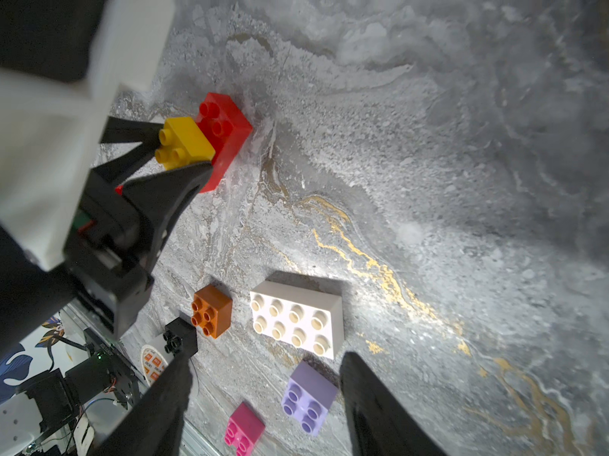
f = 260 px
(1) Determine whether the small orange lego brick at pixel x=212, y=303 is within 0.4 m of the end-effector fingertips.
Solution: yes
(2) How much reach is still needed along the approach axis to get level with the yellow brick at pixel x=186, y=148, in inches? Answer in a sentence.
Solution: Moving straight along its axis, the tool tip reaches the level of the yellow brick at pixel x=186, y=148 after 4.2 in.
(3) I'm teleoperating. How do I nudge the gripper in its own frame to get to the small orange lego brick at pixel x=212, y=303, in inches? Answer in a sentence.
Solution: The fingertips will meet the small orange lego brick at pixel x=212, y=303 after a gripper-frame move of 2.0 in left, 2.9 in down and 4.4 in forward.
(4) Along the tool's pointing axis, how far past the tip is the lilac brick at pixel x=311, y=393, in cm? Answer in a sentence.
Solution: The fingertips would come level with the lilac brick at pixel x=311, y=393 after a forward move of 4.9 cm.
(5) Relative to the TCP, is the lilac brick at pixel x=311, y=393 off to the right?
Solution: yes
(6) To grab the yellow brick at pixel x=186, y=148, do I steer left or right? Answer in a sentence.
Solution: From the hand's current position, the yellow brick at pixel x=186, y=148 is to the left.
